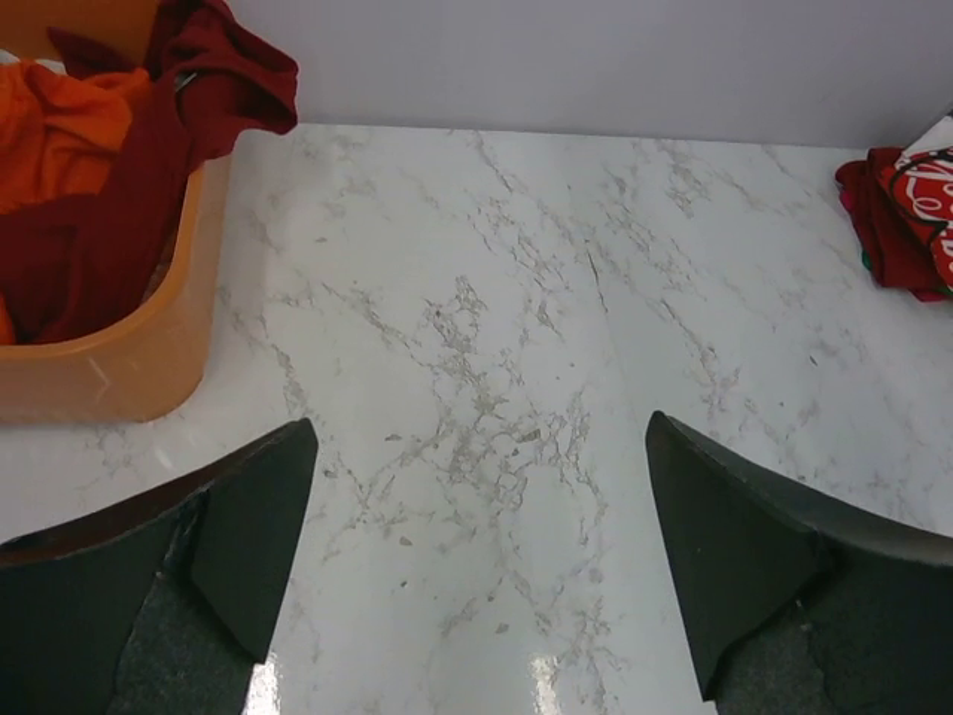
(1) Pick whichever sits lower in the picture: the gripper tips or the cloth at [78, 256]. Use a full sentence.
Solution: The gripper tips are lower in the picture.
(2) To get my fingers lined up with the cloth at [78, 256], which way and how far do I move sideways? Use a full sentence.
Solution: Measured sideways from the fingers, the position of the cloth at [78, 256] is 27.9 centimeters to the left.
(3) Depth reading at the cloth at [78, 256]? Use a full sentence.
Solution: The distance between the lens and the cloth at [78, 256] is 39.8 centimeters.
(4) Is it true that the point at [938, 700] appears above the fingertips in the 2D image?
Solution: No.
